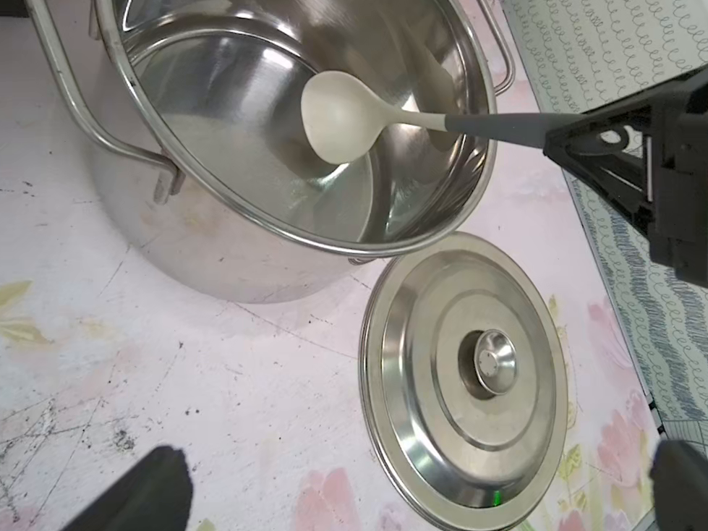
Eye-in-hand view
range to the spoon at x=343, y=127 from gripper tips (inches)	14.2
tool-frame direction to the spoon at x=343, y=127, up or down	down
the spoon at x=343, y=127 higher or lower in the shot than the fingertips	higher
